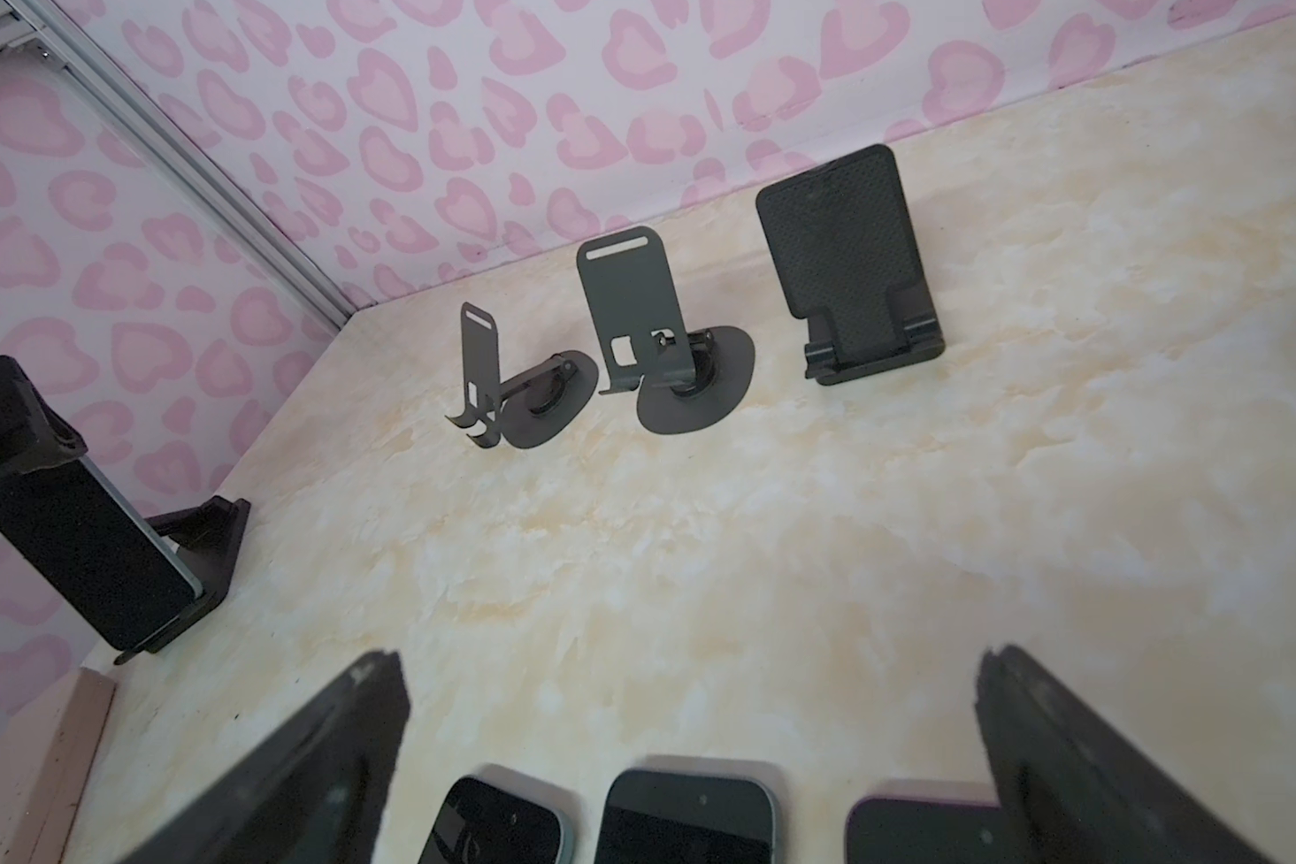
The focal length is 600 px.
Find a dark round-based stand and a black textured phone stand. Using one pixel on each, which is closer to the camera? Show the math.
Dark round-based stand: at (682, 410), depth ≈ 36.9 cm
Black textured phone stand: at (835, 215), depth ≈ 29.2 cm
Depths: 29.2 < 36.9
Closer: black textured phone stand
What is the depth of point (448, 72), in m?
0.550
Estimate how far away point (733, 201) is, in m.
0.509
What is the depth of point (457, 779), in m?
0.265
